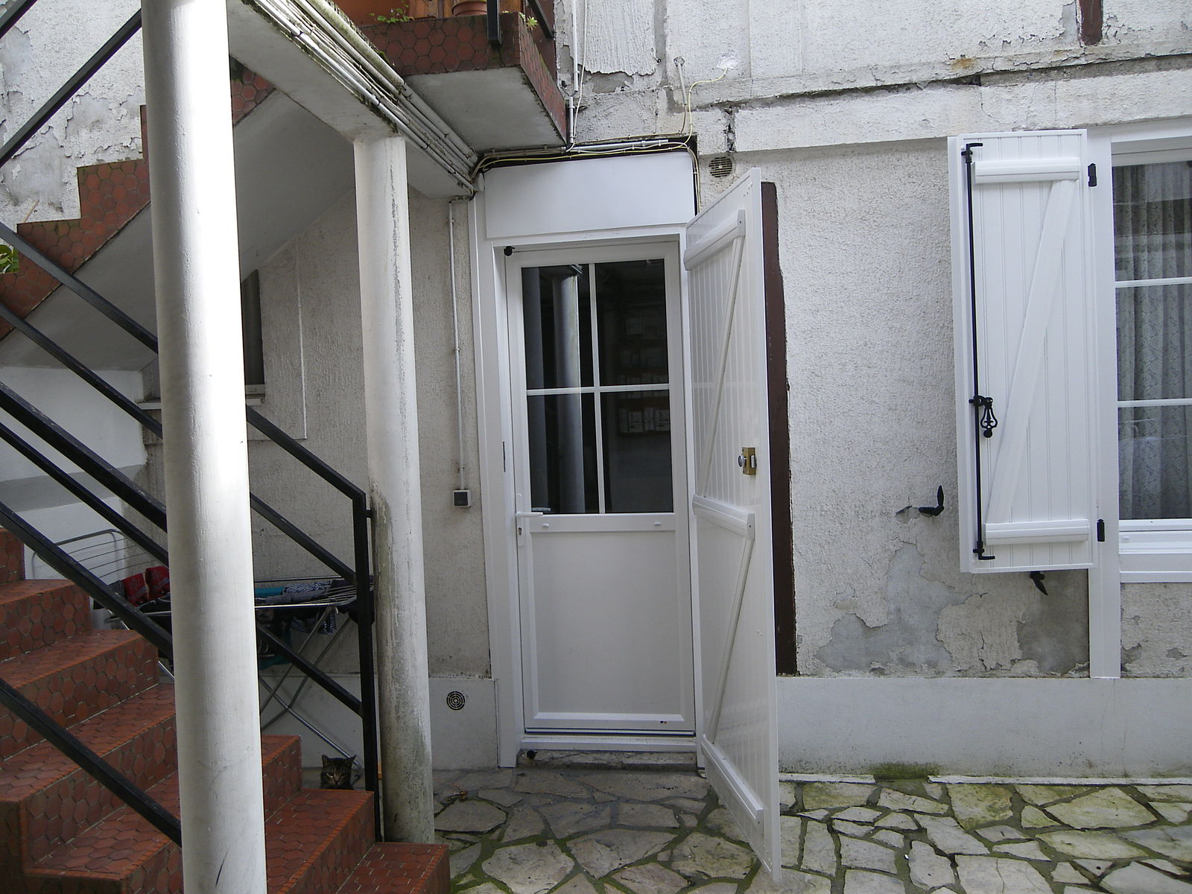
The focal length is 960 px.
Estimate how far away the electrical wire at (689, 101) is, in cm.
409.0
